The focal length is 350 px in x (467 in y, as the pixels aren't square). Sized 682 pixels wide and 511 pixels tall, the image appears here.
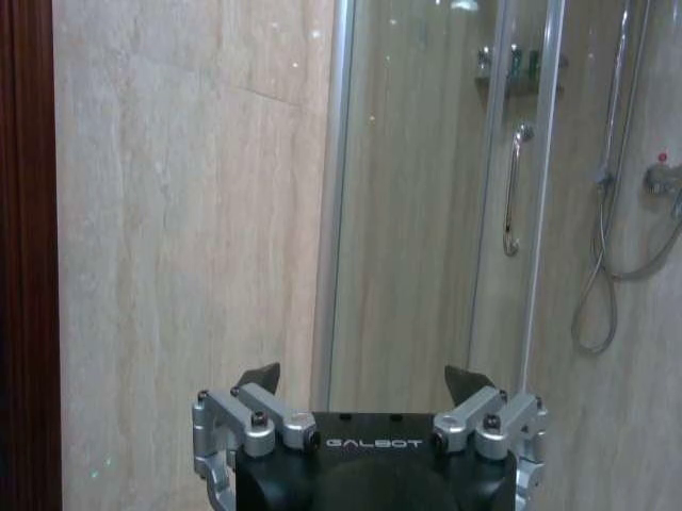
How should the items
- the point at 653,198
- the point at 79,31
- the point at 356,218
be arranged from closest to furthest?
the point at 79,31 → the point at 356,218 → the point at 653,198

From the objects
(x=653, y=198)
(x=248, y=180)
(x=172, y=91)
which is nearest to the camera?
(x=172, y=91)

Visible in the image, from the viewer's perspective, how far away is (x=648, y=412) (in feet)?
3.240

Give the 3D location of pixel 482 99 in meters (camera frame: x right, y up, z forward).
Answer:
(0.223, 0.193, 0.574)

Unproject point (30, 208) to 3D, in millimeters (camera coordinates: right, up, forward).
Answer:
(-434, 48, 473)

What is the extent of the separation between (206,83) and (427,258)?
46.6cm

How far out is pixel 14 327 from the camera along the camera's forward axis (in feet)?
1.561

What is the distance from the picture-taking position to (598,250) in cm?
108.7

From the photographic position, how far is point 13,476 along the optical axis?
0.492m

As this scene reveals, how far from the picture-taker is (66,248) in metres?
0.517

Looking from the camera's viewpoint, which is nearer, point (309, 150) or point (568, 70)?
point (309, 150)

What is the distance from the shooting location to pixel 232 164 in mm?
667

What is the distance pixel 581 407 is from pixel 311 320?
90.4 cm

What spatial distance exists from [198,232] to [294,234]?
0.671 feet

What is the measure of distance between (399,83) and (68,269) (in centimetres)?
62.0

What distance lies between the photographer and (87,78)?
0.516 meters

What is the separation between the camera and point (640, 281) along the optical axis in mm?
1013

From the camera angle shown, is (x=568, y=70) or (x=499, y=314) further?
(x=568, y=70)

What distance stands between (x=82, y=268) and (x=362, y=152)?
1.748 ft

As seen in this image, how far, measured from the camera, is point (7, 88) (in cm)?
45.4

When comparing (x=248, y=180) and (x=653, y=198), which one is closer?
(x=248, y=180)

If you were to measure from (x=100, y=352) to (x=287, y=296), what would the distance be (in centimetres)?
34.5

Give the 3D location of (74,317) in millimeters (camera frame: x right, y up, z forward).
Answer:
(-420, -72, 529)
